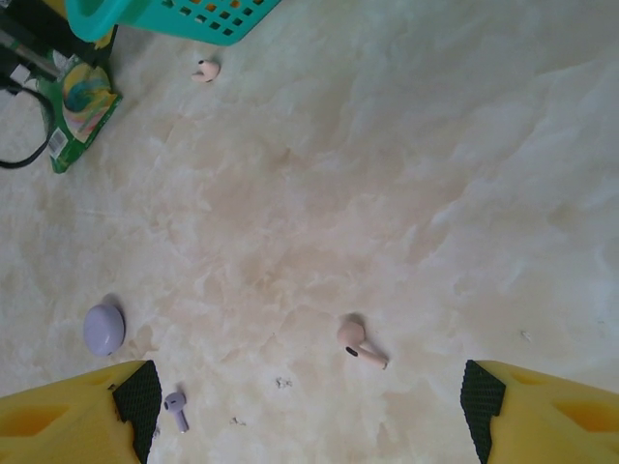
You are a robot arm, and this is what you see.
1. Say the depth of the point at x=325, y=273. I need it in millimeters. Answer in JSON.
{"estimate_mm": 241}
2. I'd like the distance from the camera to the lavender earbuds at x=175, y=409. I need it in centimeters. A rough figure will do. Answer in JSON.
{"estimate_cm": 30}
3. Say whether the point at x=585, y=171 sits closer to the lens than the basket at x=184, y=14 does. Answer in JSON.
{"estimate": true}
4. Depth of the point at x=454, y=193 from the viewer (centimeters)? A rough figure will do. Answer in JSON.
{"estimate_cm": 20}
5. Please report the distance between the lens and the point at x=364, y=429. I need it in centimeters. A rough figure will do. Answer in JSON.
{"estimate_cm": 22}
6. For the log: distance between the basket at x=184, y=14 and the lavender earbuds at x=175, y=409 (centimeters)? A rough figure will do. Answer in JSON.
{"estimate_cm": 29}
